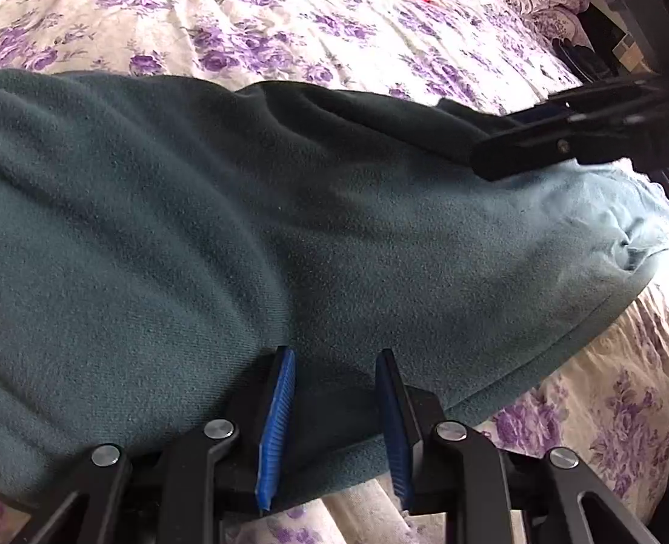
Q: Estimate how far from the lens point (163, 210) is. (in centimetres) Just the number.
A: 10
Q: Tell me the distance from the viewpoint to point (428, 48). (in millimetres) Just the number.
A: 274
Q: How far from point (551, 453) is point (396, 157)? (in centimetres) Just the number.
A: 13
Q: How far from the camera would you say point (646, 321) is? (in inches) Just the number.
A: 8
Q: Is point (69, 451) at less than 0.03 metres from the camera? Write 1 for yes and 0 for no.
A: 0
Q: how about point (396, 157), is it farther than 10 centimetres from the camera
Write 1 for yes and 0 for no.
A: 1
